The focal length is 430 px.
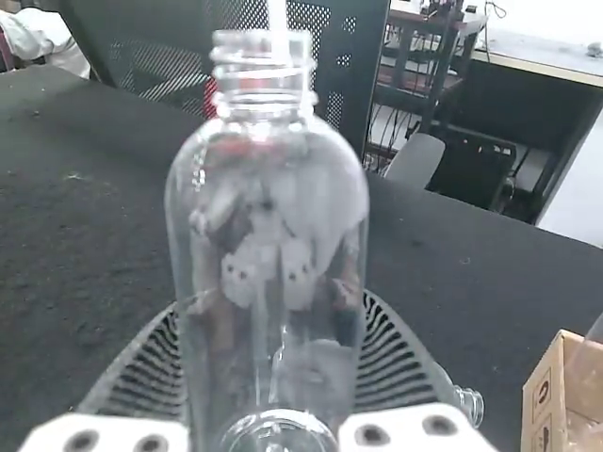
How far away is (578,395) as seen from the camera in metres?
0.231

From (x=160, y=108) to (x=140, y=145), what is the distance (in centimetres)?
9.0

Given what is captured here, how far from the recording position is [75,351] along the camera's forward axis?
242 millimetres

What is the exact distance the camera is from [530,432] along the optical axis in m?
0.213

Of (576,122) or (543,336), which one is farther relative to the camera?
(576,122)

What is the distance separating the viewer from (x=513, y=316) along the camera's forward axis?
29.3 cm

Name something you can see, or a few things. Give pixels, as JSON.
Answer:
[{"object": "bottle", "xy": [268, 235]}, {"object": "tube", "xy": [277, 14]}]

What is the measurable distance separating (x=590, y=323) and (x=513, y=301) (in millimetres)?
51

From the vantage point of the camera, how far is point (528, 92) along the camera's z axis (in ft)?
5.152

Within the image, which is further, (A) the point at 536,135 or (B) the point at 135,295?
(A) the point at 536,135

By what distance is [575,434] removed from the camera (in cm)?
22.7

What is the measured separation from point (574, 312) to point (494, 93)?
1526mm

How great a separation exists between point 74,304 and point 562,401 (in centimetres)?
26.8

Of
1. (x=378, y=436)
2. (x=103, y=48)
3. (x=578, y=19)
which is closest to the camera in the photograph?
(x=378, y=436)

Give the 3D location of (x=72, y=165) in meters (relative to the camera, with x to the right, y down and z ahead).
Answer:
(-0.203, -0.052, 0.388)

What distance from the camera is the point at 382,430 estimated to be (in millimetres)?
94

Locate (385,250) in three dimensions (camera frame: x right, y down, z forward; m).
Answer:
(0.070, 0.022, 0.335)

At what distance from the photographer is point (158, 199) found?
357 mm
